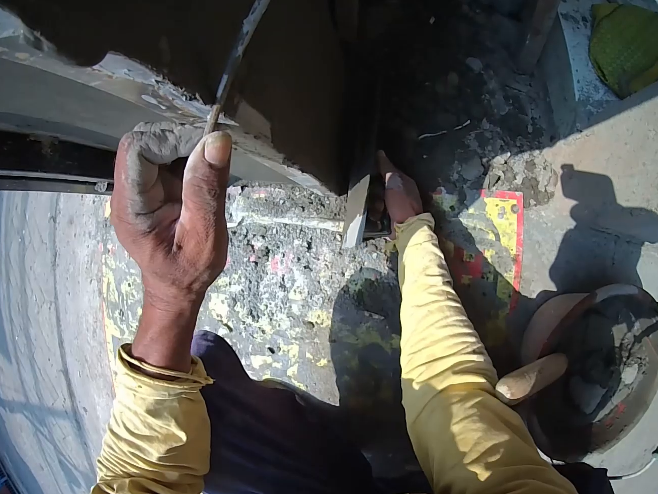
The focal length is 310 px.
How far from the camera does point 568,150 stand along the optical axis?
0.39 meters

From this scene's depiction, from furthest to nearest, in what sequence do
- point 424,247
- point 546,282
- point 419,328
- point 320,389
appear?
point 320,389
point 546,282
point 424,247
point 419,328

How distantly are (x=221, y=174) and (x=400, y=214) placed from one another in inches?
12.61

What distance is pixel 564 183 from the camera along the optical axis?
0.41 m

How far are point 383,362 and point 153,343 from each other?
1.483 ft

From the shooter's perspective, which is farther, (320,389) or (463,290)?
(320,389)

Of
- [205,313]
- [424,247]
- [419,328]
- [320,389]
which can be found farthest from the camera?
[205,313]

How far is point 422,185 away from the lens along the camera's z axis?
52.5cm

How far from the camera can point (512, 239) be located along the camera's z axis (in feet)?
1.60

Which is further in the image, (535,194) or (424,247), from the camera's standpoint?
(535,194)

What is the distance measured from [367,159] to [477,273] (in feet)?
0.90

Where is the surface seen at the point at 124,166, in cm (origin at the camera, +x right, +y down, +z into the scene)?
(-10.1, -4.3, 12.7)

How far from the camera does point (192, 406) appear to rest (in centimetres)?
21.2

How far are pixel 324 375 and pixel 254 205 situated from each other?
365 mm

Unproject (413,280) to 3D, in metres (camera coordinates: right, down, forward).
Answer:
(0.112, 0.042, 0.394)

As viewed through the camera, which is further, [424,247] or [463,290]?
[463,290]

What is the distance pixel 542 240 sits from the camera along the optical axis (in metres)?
0.47

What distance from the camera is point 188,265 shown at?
16.5 cm

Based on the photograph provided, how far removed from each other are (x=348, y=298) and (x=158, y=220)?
449 mm

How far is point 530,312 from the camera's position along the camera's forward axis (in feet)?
1.55

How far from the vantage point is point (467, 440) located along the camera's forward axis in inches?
8.44

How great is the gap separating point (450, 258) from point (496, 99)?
33.6 cm

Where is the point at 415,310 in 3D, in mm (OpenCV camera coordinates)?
(108, 77, 371)
